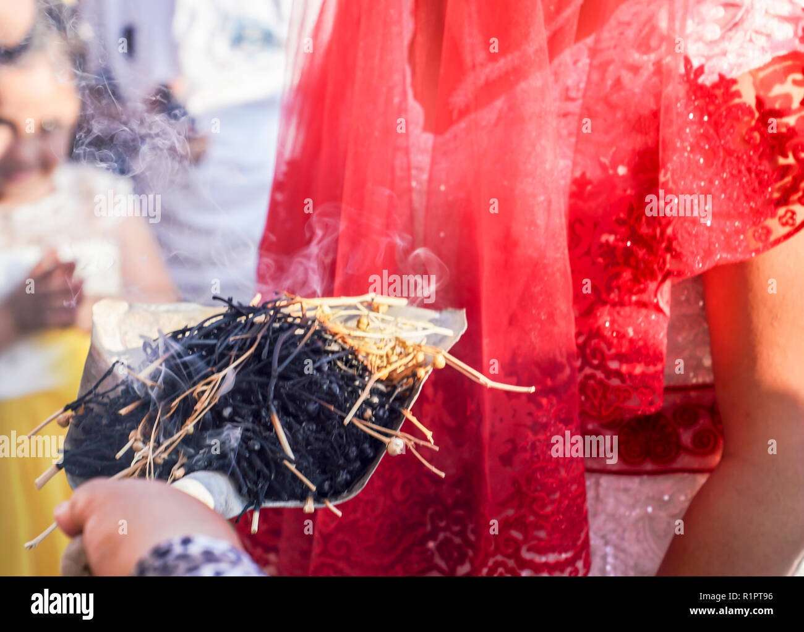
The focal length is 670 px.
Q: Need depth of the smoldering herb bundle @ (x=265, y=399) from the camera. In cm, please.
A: 34.9 cm.
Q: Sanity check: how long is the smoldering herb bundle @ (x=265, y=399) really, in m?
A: 0.260 m.
